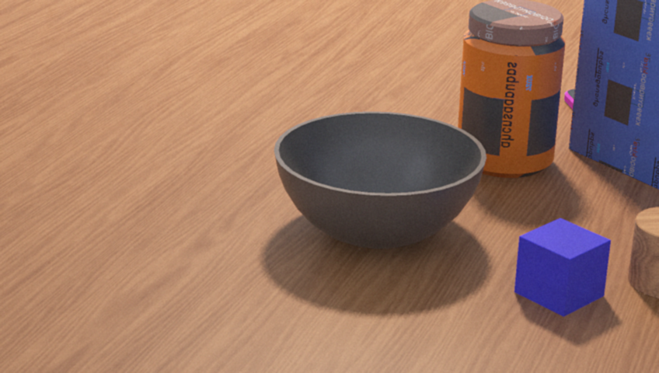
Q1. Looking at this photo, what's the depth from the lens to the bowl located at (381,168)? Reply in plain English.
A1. That's 90.8 centimetres.

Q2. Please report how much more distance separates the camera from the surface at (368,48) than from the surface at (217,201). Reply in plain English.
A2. About 30.0 centimetres further away.

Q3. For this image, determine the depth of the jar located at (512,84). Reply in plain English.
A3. 91.1 centimetres.

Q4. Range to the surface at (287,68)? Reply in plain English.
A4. Somewhere near 114.9 centimetres.

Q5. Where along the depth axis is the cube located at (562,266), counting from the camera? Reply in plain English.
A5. It's about 75.9 centimetres away.

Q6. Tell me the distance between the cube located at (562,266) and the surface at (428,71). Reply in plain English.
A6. 42.1 centimetres

